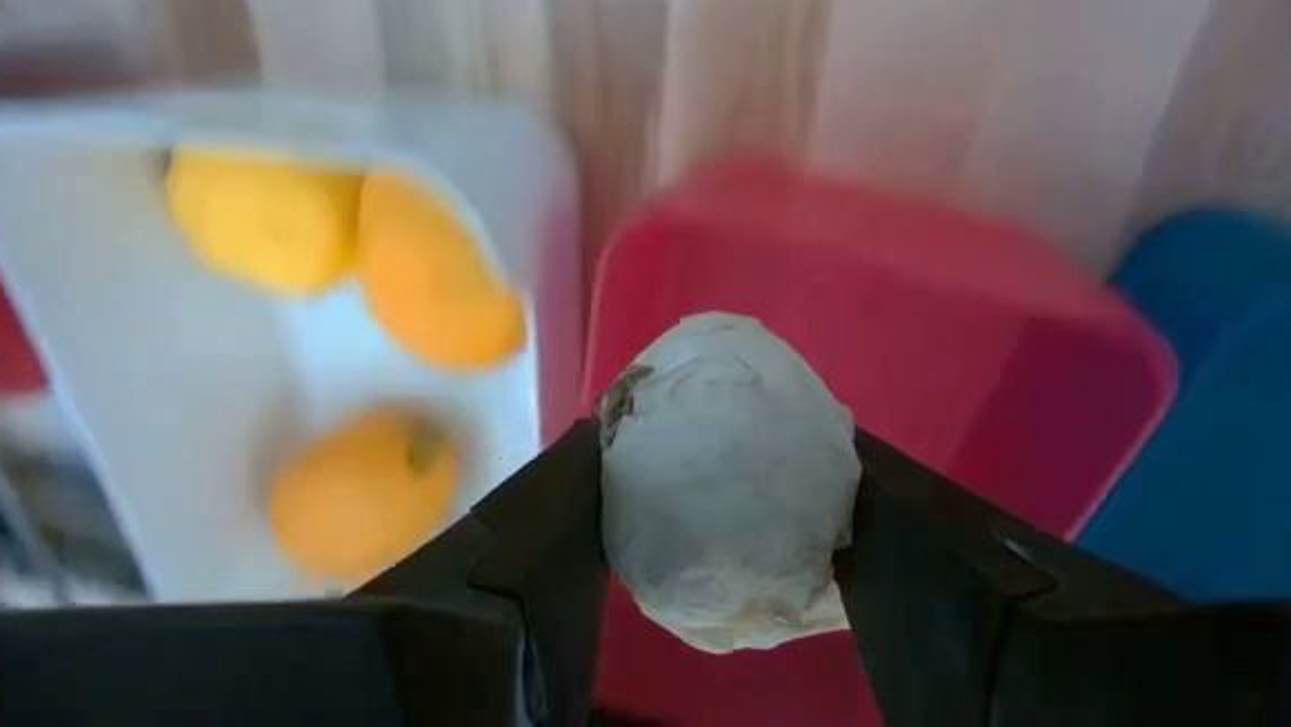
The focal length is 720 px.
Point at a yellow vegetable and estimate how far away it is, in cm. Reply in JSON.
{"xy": [361, 496], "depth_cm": 25.1}
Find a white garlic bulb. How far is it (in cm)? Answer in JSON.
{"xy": [729, 474], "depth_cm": 9.1}
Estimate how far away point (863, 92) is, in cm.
19.6
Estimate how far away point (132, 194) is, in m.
0.199
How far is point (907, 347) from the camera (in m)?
0.231
